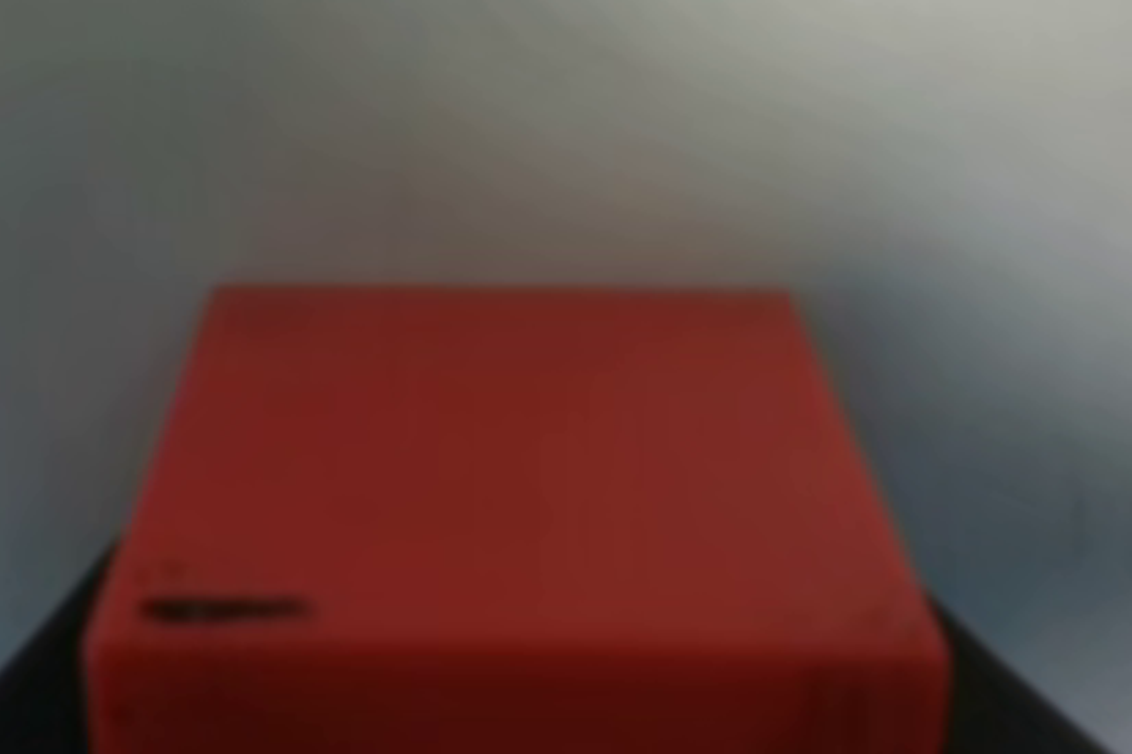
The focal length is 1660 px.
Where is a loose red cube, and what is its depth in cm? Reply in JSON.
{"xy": [508, 568], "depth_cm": 8.5}
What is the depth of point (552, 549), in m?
0.086
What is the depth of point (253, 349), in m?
0.107
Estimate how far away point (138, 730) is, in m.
0.080
